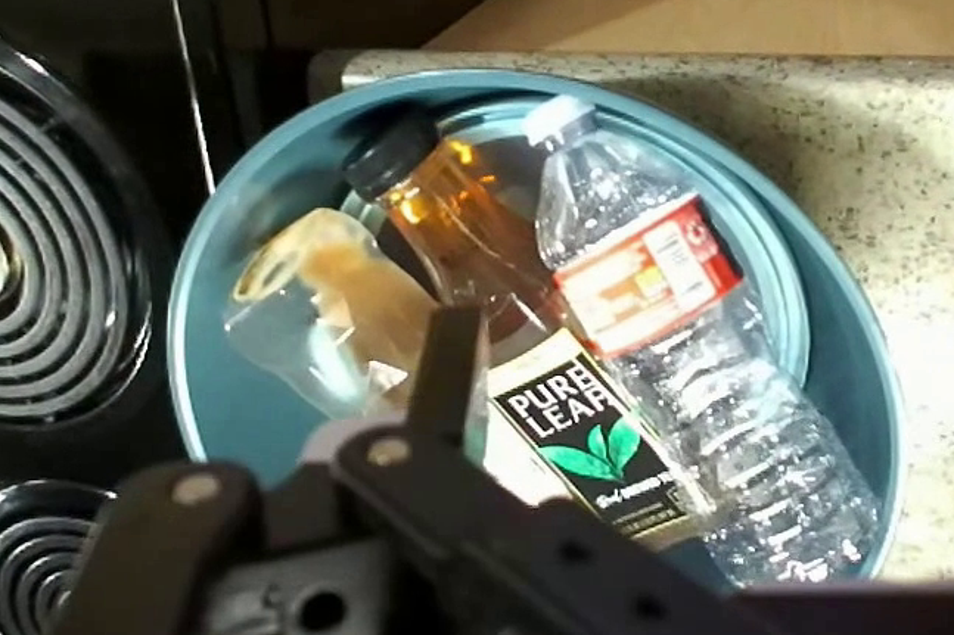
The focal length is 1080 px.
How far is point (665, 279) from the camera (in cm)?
37.9
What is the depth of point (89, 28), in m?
0.467
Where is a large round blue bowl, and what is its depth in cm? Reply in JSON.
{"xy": [246, 422], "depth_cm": 46.8}
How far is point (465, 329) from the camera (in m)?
0.148
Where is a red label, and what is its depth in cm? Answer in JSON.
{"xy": [640, 285], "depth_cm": 38.1}
